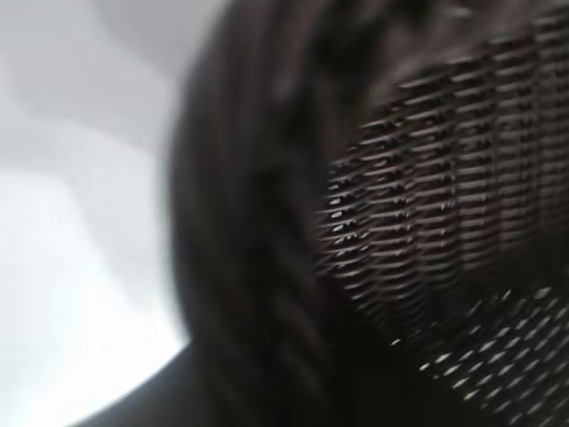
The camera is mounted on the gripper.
- depth at the spot at pixel (372,293): 21.0 centimetres
- range delta the spot at pixel (4,352) minus the spot at pixel (112,84): 2.2 centimetres
- distance camera to the spot at pixel (132,189): 15.8 centimetres
- depth reading for the spot at pixel (98,405): 19.1 centimetres
- the spot at pixel (136,195) z distance from camera: 16.0 centimetres
